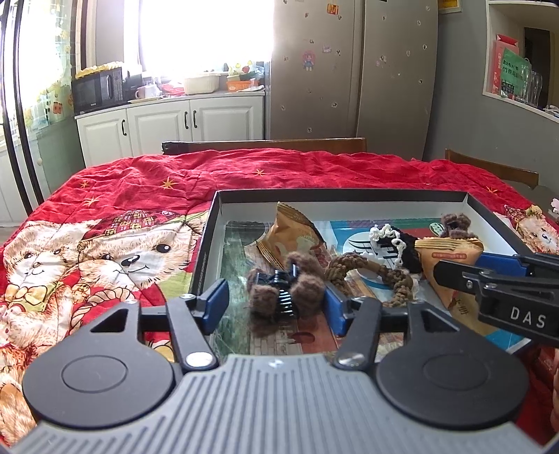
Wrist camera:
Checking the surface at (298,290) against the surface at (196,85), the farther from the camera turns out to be the surface at (196,85).
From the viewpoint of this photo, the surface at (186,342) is 2.6 inches away.
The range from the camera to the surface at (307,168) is 15.9 inches.
